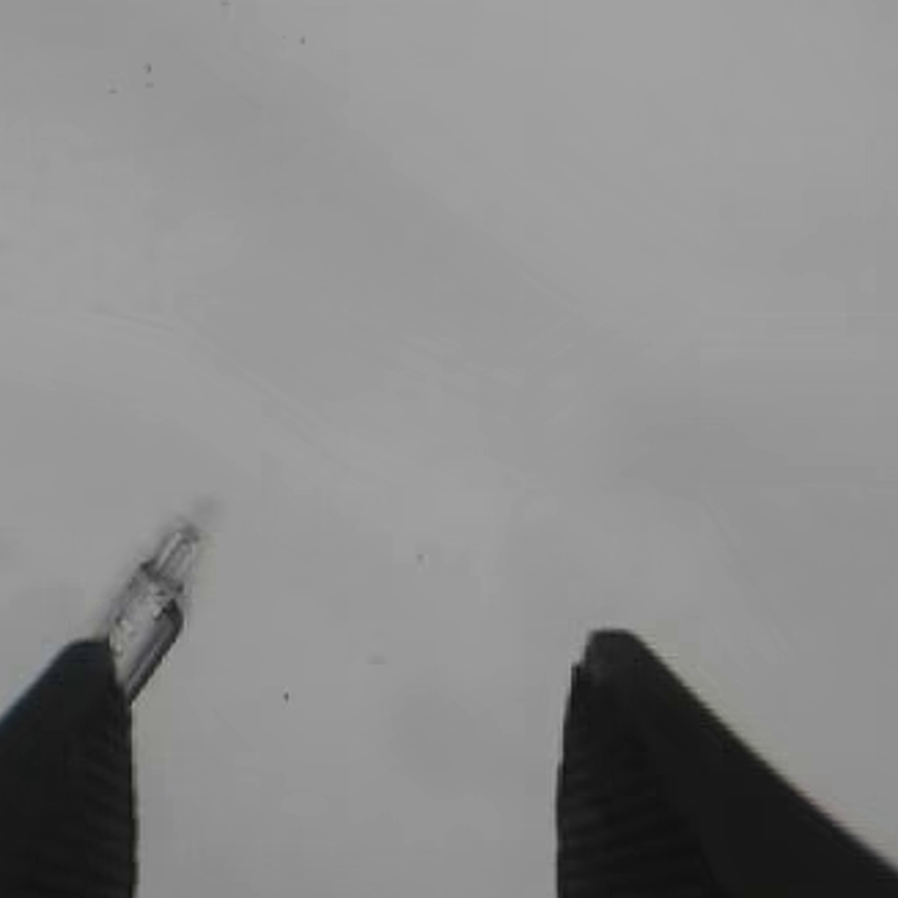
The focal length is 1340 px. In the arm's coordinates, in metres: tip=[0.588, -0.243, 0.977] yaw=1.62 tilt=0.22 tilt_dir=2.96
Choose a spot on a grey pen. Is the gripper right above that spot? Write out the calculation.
Grey pen: pixel (144, 622)
Going straight down, the gripper lands at: (282, 327)
Error right in the image ≈ -0.032 m
Error up in the image ≈ -0.065 m
Image right, in the arm's axes = (cos(yaw), sin(yaw)) = (cos(1.62), sin(1.62)) = (-0.049, 0.999)
Image up, in the arm's axes = (-sin(yaw), cos(yaw)) = (-0.999, -0.049)
Move = error right × image right + error up × image up = -0.032 × (-0.049, 0.999) + (-0.065) × (-0.999, -0.049) = (0.067, -0.029) m
Target = tip + move = (0.588, -0.243) + (0.067, -0.029) = (0.655, -0.272) m
Distance to move = √(0.067² + (-0.029)²) = 0.073 m
Lined up (within 0.02 m)? 0.073 ≥ 0.02, so no
